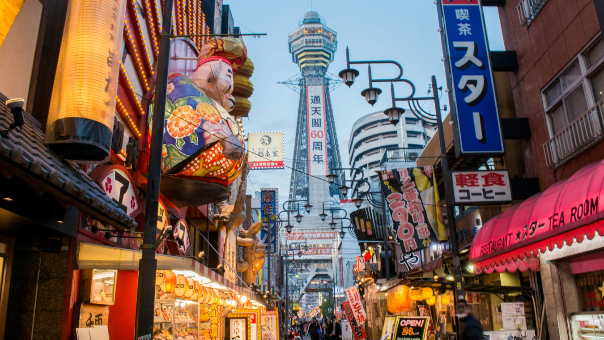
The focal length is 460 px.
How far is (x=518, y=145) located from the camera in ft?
47.6

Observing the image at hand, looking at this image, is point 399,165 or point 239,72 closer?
point 239,72

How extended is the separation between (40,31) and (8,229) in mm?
3458

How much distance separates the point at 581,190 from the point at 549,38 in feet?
18.4

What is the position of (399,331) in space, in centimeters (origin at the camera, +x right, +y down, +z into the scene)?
(283, 468, 1340)

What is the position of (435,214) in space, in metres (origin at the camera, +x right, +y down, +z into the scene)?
(4.64, 1.57, 16.12)

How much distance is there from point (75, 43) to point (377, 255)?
111 ft

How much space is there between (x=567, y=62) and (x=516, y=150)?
12.7 ft

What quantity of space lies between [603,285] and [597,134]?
3.22m

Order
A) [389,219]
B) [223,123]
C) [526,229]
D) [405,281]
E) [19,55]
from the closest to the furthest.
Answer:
[19,55] → [526,229] → [223,123] → [405,281] → [389,219]

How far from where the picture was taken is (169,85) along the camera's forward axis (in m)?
12.0

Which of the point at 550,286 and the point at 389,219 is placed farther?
the point at 389,219

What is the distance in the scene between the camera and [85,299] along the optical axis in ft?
26.9

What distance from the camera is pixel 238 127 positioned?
12.7 m

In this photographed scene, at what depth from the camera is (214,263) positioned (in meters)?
21.1

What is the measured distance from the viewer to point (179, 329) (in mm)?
10781

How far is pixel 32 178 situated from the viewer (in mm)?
5344

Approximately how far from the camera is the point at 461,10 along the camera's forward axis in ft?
45.4

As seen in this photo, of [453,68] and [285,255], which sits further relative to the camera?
[285,255]

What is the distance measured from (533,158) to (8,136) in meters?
12.6

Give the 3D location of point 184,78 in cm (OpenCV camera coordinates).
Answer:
(-311, -240, 1220)

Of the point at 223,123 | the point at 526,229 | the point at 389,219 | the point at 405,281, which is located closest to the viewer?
the point at 526,229

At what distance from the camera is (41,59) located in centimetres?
802
